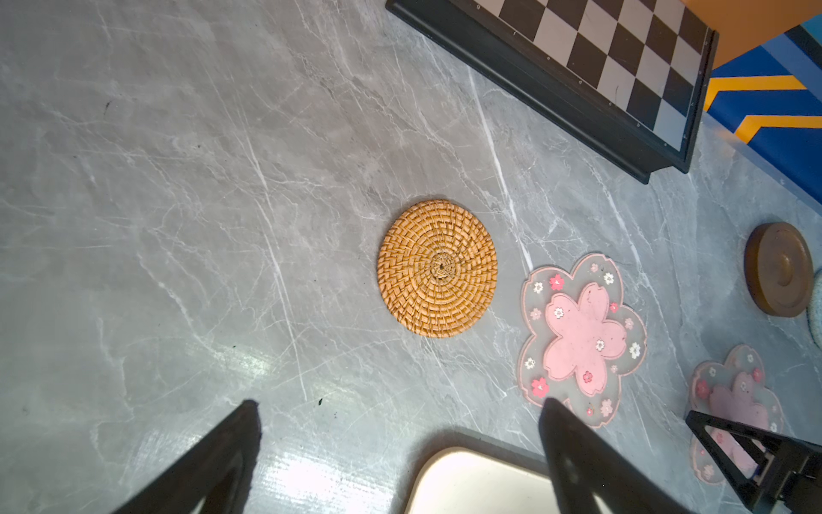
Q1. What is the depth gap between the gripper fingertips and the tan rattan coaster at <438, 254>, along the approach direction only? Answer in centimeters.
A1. 15.6 centimeters

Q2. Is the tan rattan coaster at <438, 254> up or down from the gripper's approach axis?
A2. down

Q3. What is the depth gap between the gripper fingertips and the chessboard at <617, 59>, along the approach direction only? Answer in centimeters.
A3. 24.6 centimeters

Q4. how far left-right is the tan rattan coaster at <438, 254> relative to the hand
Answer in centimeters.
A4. right by 3.4 centimeters

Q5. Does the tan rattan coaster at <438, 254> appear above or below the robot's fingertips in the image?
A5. above

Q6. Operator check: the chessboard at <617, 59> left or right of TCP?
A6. right

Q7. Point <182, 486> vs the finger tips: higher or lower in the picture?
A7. lower

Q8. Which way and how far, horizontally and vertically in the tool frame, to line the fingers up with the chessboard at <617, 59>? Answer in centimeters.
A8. right by 20.4 centimeters; up by 11.7 centimeters

